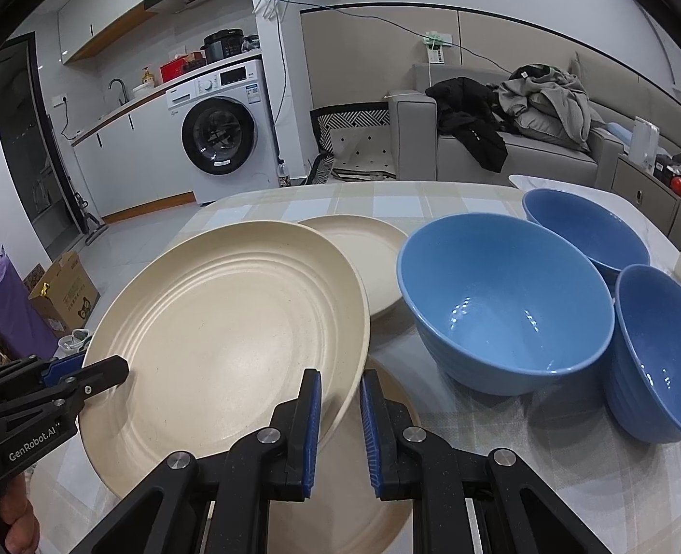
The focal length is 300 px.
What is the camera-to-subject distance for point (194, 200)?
6.704 ft

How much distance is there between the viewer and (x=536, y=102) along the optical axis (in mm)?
1236

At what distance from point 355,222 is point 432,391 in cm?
25.9

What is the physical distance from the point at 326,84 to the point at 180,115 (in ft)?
3.430

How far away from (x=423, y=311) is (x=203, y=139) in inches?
77.24

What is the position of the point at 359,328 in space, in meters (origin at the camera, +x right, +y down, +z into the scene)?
(0.009, 0.024, 0.140)

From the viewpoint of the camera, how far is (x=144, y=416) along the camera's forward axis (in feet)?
0.446

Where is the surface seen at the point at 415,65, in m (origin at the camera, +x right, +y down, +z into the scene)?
(0.512, -1.467, 1.611)

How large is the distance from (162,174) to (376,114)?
5.419 ft

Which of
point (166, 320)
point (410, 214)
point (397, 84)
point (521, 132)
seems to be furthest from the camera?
point (397, 84)

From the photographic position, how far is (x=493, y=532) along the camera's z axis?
0.042m

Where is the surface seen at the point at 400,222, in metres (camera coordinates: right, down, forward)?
(0.092, -0.083, 0.442)

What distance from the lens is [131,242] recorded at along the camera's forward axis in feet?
5.991

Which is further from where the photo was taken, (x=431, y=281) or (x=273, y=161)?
(x=273, y=161)

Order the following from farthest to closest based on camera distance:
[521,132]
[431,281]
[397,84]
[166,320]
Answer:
[397,84]
[521,132]
[431,281]
[166,320]

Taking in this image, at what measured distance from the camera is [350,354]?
138mm

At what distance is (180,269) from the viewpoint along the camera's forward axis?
20.5cm

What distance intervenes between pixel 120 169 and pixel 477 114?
2.572 metres

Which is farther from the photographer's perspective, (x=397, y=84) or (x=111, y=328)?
(x=397, y=84)

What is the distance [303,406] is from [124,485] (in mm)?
117

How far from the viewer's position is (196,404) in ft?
0.474

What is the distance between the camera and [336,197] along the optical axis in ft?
1.760

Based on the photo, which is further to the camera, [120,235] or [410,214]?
[120,235]
